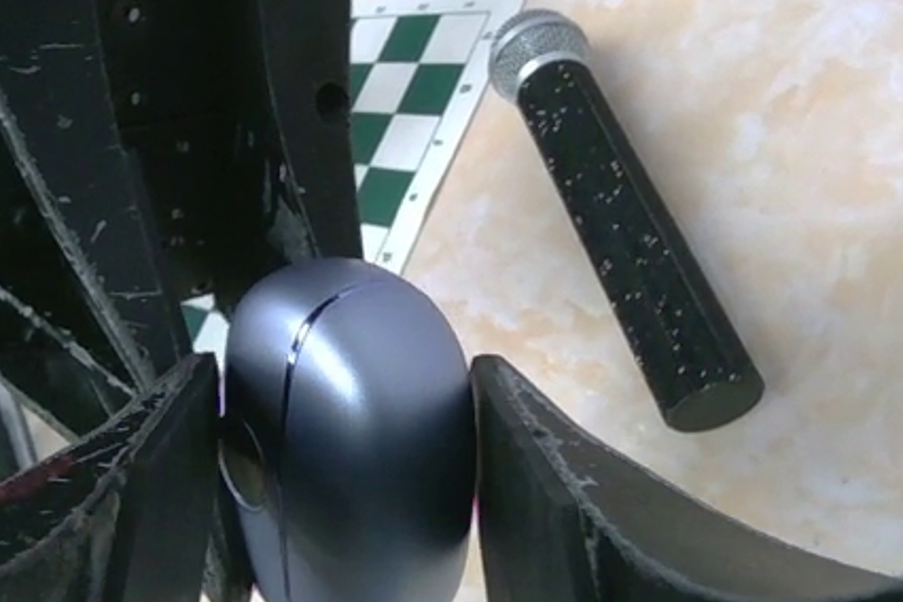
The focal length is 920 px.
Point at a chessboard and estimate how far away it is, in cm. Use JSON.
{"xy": [422, 32], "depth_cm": 57.5}
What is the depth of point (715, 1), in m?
0.456
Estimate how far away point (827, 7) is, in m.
0.416
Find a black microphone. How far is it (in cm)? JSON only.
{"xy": [696, 365], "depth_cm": 33.7}
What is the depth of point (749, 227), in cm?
38.7
